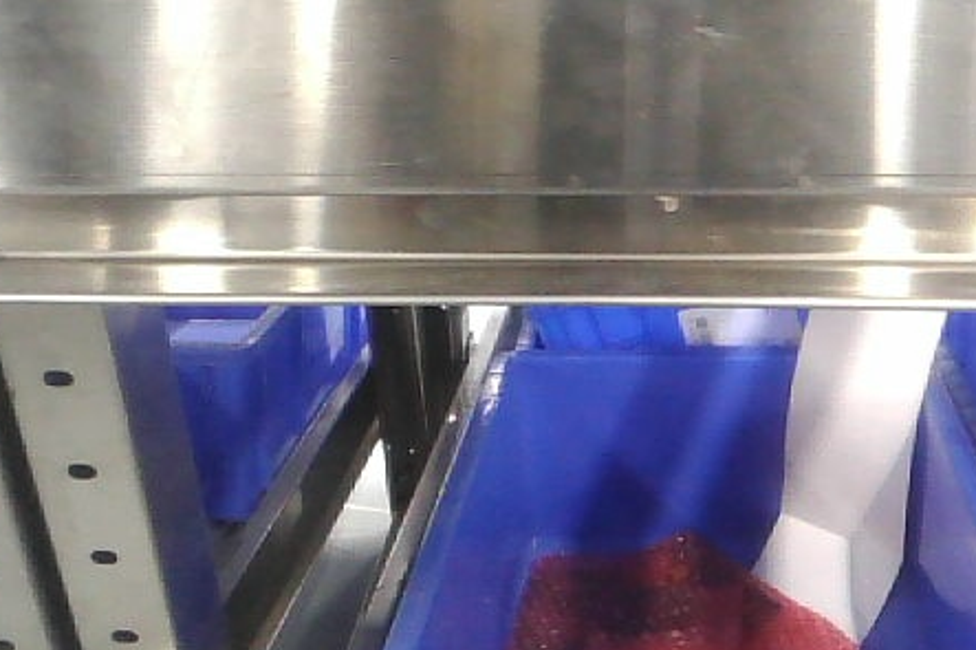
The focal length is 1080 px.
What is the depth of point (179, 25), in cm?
26.8
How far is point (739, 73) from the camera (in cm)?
26.5
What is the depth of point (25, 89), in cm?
27.2
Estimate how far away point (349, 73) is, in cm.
26.9
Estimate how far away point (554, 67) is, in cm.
26.8
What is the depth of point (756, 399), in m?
0.887
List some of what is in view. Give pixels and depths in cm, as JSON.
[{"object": "white paper strip", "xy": [862, 377], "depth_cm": 84.1}]
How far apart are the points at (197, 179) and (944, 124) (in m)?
0.189
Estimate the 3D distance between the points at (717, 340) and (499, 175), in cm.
67.8
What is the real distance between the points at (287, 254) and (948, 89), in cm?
18.9
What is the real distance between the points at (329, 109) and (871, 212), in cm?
14.9
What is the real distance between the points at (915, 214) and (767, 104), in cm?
6.6
